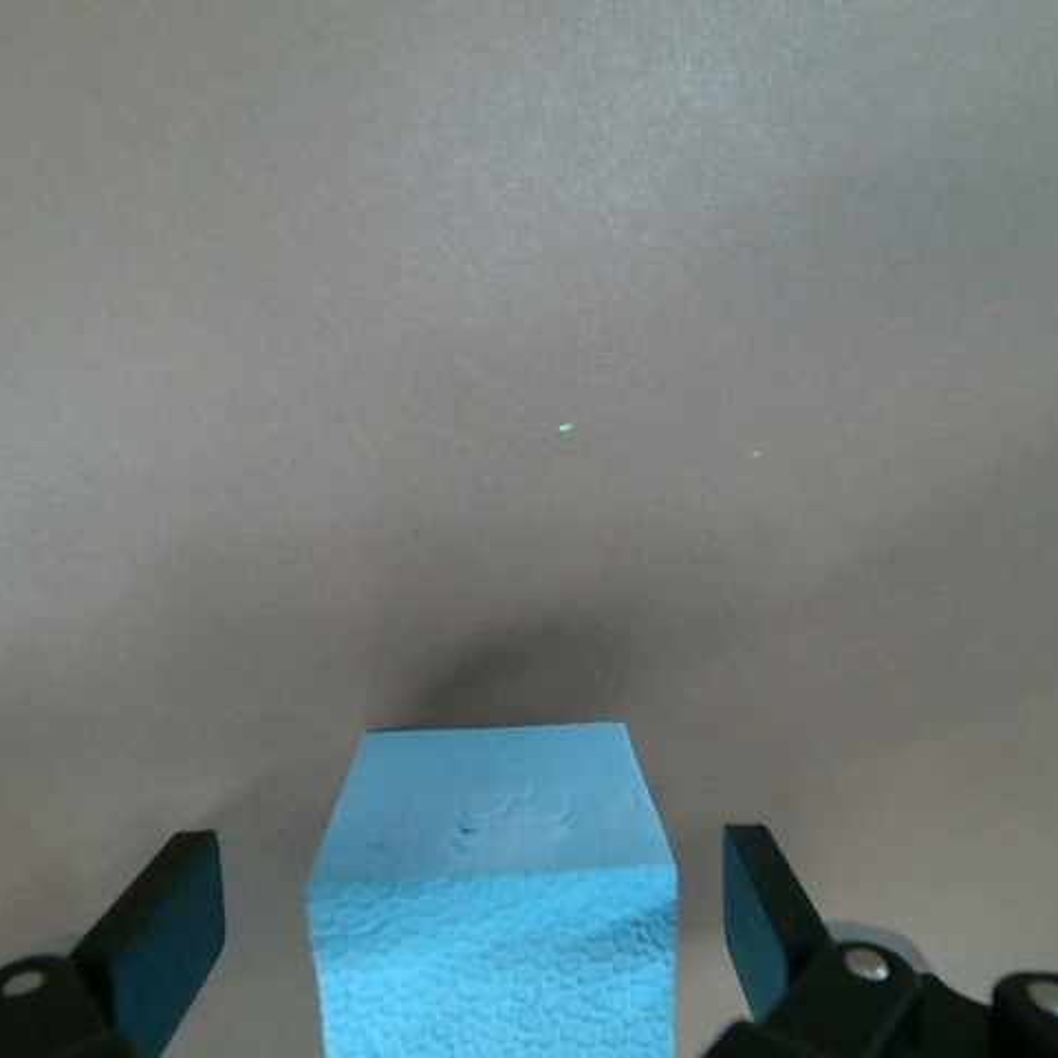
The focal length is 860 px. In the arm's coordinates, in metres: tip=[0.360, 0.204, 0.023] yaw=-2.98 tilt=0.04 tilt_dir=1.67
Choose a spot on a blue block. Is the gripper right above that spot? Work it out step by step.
Blue block: pixel (492, 882)
Going straight down, the gripper lands at: (473, 843)
Error right in the image ≈ 0.004 m
Error up in the image ≈ 0.008 m (measured in the arm's xy plane; from this camera angle, the point appears below the landing spot)
Image right, in the arm's axes = (cos(yaw), sin(yaw)) = (cos(-2.98), sin(-2.98)) = (-0.987, -0.161)
Image up, in the arm's axes = (-sin(yaw), cos(yaw)) = (0.161, -0.987)
Move = error right · image right + error up · image up = 0.004 · (-0.987, -0.161) + 0.008 · (0.161, -0.987) = (-0.003, -0.009) m
New position = tip + move = (0.360, 0.204) + (-0.003, -0.009) = (0.357, 0.195) m
Distance to move = √((-0.003)² + (-0.009)²) = 0.009 m
Lined up (within 0.02 m)? 0.009 < 0.02, so yes
